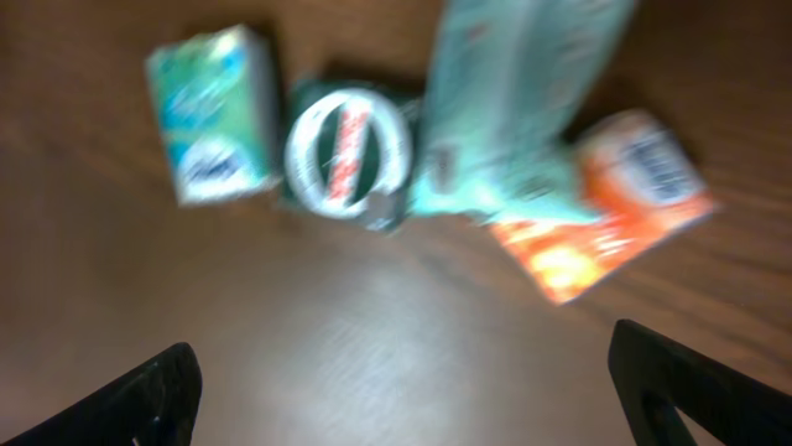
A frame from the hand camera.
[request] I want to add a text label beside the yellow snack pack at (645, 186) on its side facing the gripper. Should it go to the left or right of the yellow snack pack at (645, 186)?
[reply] left
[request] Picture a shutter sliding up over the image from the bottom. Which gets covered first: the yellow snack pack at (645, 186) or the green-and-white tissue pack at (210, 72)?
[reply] the yellow snack pack
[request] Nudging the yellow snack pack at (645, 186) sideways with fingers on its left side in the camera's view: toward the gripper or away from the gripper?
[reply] away from the gripper
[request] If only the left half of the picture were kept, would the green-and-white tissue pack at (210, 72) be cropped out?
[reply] no
